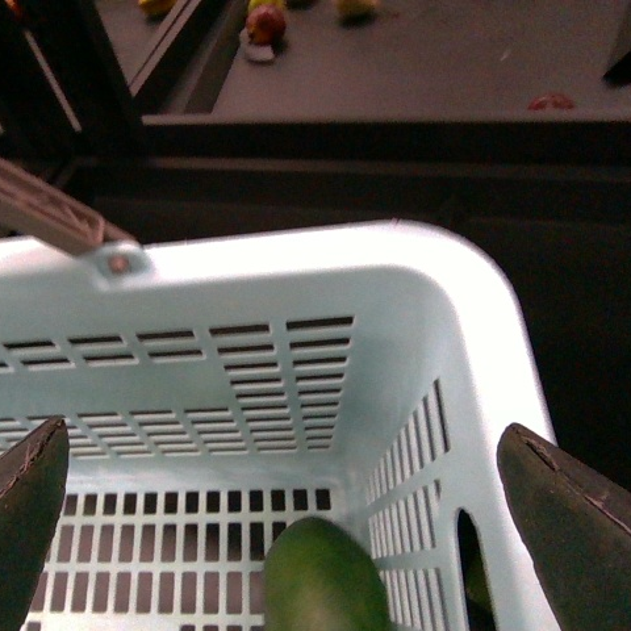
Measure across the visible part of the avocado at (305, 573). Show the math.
Actual size ~ 6.2 cm
Edges: (263, 573), (379, 573)
Apparent size = 379 - 263 = 116 px
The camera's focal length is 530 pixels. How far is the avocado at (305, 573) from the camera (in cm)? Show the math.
Distance = focal length * actual size / apparent size = 530 * 6.2 / 116 = 28.3 cm
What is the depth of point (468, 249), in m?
0.16
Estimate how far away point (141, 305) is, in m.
0.19
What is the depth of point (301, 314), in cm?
19.2
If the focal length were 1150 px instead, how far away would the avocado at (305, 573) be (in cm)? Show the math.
Distance = focal length * actual size / apparent size = 1150 * 6.2 / 116 = 61.5 cm
